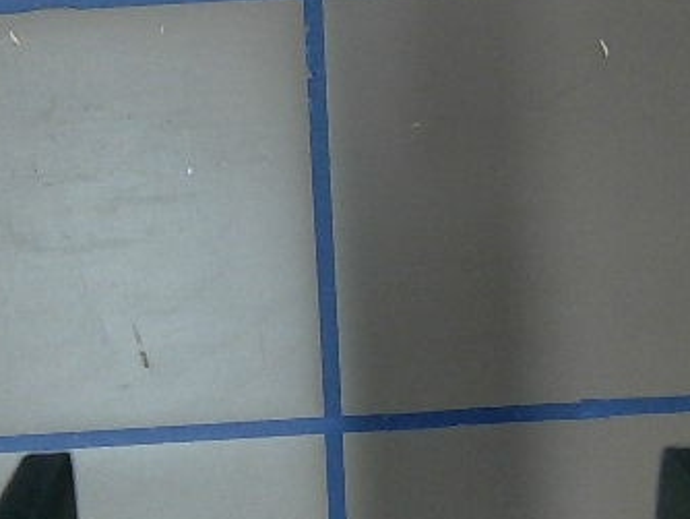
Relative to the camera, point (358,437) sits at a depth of 20.9 inches.
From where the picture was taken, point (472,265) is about 20.4 inches away.
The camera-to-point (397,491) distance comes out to 21.2 inches.
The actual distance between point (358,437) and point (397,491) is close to 1.5 inches.
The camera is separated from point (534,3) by 19.6 inches.
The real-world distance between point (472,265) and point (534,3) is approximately 5.5 inches.
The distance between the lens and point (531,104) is 19.9 inches.
